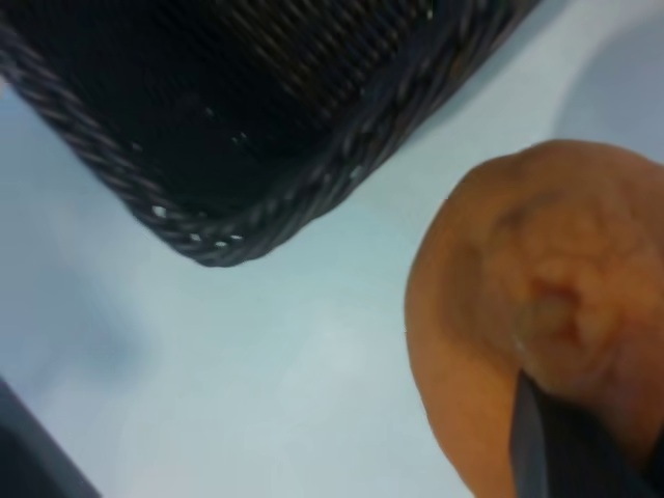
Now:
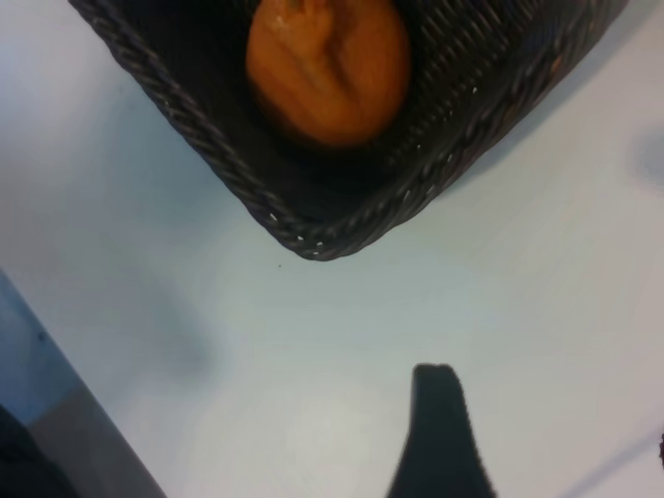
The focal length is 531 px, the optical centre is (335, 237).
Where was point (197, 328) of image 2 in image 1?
[118, 319]
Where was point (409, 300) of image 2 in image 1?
[363, 283]
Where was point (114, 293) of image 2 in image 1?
[20, 280]
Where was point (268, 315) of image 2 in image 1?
[198, 304]
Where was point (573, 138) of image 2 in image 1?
[564, 74]
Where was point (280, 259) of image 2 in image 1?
hidden
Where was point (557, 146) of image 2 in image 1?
[544, 86]
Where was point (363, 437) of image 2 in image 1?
[315, 440]
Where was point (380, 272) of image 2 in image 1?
[327, 250]
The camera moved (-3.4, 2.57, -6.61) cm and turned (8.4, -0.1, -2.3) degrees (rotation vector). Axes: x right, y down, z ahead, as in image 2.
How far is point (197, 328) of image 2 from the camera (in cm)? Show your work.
Match in image 1: (118, 319)
Lens distortion: small
Corrected for the turn = (118, 319) rotated by (-8.4, 0.1, 2.3) degrees = (107, 392)
Parallax in x = 107 - 197 = -90 px
Pixels from centre = 107 - 335 = -228 px
Depth = (focal length * move right - pixels from centre * move ahead) / parallax = (531 * (-3.4) - (-228) * (-6.61)) / (-90) = (-1805.4 - 1507.08) / (-90) = -3312.48 / (-90) = 36.8 cm
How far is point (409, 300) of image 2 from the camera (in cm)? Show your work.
Match in image 1: (363, 283)
Lens distortion: small
Corrected for the turn = (363, 283) rotated by (-8.4, 0.1, 2.3) degrees = (361, 364)
Parallax in y = 364 - 300 = 64 px
Pixels from centre = 364 - 237 = 127 px
Depth = (focal length * move down - pixels from centre * move ahead) / parallax = (531 * 2.57 - 127 * (-6.61)) / 64 = (1364.67 - (-839.47)) / 64 = 2204.14 / 64 = 34.4 cm
